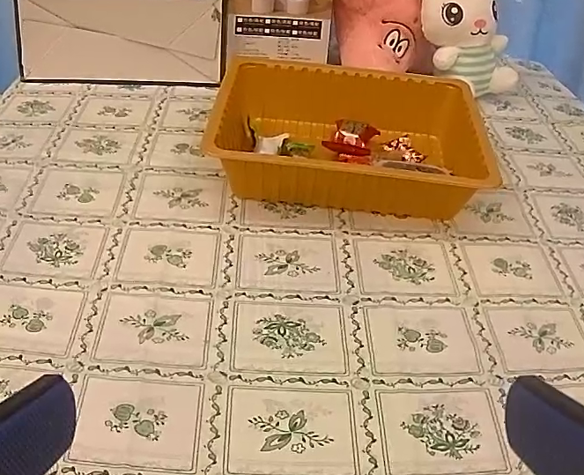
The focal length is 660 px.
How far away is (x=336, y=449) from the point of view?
41.4 centimetres

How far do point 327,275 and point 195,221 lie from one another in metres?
0.14

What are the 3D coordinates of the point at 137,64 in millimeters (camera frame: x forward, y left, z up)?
(816, 200, 223)

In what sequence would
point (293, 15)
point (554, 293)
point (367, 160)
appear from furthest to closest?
point (293, 15)
point (367, 160)
point (554, 293)

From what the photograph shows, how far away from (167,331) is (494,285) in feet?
0.92

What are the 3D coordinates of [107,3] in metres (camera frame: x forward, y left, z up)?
(0.770, 0.233, 0.293)

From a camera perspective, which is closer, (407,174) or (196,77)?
(407,174)

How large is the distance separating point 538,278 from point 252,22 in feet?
1.59

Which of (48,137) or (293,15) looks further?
(293,15)

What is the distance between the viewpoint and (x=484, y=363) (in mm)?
481

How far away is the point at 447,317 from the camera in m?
0.52

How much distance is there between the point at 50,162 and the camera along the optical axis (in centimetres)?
66.4

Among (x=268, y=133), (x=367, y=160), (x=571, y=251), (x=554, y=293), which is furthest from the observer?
(x=268, y=133)

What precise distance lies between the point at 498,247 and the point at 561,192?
14.7cm

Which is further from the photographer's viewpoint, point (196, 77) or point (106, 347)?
point (196, 77)

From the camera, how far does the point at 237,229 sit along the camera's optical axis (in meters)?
0.60

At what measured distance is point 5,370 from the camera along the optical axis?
43.8cm

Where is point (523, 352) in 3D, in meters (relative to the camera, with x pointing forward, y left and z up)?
(0.492, -0.183, -0.091)

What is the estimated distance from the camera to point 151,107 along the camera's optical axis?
2.542 feet

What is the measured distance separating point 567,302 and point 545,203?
0.16 metres

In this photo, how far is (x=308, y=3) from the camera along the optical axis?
802 millimetres

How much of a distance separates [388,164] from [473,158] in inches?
3.41

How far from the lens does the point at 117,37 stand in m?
0.79
